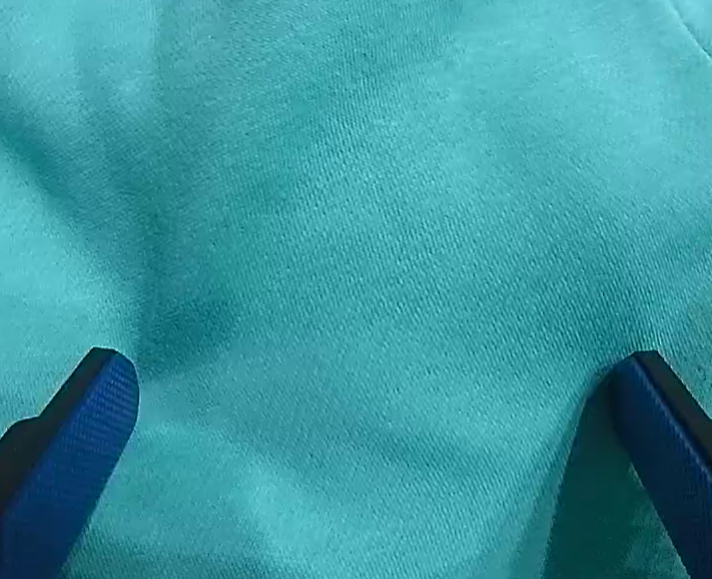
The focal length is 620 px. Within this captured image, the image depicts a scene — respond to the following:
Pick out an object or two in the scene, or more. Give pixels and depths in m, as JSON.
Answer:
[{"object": "teal sweatshirt", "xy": [324, 130], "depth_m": 0.104}]

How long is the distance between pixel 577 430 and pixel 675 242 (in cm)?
4.0

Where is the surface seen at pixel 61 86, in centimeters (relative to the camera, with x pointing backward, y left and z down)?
(-10.8, 5.9, -3.8)

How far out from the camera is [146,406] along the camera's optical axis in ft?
0.333

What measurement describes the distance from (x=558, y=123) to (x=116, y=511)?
0.105m

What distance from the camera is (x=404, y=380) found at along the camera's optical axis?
0.100 metres

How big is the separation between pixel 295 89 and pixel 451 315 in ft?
0.157

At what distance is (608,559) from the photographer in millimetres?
95

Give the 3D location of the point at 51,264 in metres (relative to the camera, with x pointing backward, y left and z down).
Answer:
(-0.104, 0.056, -0.003)

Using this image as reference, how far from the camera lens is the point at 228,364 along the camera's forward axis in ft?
0.335

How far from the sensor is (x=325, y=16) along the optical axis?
0.106 meters

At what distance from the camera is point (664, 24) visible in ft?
0.396

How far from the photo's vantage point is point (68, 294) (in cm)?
10.3

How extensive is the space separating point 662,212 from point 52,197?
0.382ft

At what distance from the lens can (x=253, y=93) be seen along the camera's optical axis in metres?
0.104
